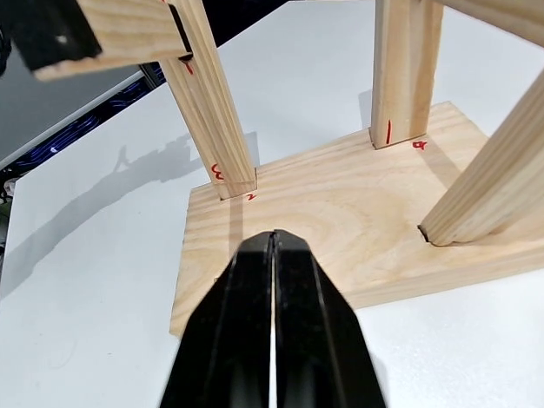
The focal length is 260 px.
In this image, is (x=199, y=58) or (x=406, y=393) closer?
(x=406, y=393)

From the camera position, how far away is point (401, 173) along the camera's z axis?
18.1 cm

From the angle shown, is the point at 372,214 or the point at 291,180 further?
the point at 291,180

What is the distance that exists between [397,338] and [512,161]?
4.20 inches

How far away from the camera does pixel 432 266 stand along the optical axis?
0.137 metres

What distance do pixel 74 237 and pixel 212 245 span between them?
22.9cm

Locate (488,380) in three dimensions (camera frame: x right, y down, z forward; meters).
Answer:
(0.106, 0.086, 0.121)

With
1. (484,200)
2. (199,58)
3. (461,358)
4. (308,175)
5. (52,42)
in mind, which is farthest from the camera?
(308,175)

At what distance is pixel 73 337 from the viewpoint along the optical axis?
8.90 inches

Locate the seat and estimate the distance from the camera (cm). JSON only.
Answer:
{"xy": [343, 215], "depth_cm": 17.5}

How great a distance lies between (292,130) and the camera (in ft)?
1.048

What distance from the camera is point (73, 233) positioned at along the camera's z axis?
1.081 ft

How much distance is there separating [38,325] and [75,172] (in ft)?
0.880

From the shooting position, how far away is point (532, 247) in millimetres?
129

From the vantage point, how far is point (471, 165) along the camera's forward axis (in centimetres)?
11.0

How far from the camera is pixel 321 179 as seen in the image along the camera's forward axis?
0.206 meters

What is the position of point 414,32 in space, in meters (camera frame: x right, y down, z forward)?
(0.086, -0.103, 0.165)

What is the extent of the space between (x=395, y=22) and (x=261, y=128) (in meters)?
0.205
